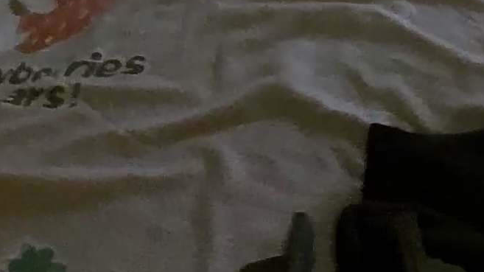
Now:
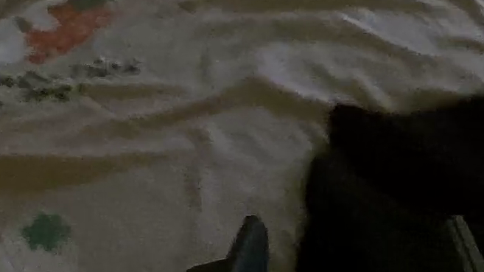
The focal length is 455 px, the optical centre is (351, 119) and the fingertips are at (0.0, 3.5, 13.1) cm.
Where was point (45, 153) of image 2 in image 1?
[32, 172]
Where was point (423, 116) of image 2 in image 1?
[470, 141]
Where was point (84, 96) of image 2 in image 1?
[79, 100]
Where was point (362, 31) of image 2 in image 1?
[401, 27]
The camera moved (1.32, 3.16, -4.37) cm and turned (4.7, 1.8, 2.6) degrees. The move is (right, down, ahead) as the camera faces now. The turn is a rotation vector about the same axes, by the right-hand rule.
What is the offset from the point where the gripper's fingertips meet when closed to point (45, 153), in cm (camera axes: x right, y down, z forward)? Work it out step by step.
Match in image 1: (32, 172)
Lens distortion: too large to triangulate
Depth by eye ≈ 23.5 cm
Right of the camera ≈ -19.0 cm
Down from the camera ≈ 2.1 cm
From the fingertips = (right, down, depth) − fingertips = (-19.0, 2.1, 23.5) − (0.0, 3.5, 13.1) = (-19.0, -1.4, 10.4) cm
Would the fingertips close on that exact spot? no
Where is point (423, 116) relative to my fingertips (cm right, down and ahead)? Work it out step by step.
Match in image 1: (470, 141)
Lens distortion: small
With the camera's turn undone = (470, 141) rotated by (-4.7, -1.8, -2.6) degrees = (457, 173)
Disparity in y = 173 − 116 = 57 px
Pixels from centre = 173 − 119 = 54 px
Depth = (focal length × move down − pixels from centre × move ahead) / disparity = (455 × 3.16 − 54 × (-4.37)) / 57 = (1437.8 − (-235.98)) / 57 = 1673.78 / 57 = 29.4 cm
Right of the camera = (x − centre x) × depth / focal length = (423 − 351) × 29.4 / 455 = 4.7 cm
Down from the camera = (y − centre y) × depth / focal length = (116 − 119) × 29.4 / 455 = -0.2 cm
From the fingertips = (right, down, depth) − fingertips = (4.7, -0.2, 29.4) − (0.0, 3.5, 13.1) = (4.7, -3.7, 16.3) cm
Would the fingertips close on that exact spot? no
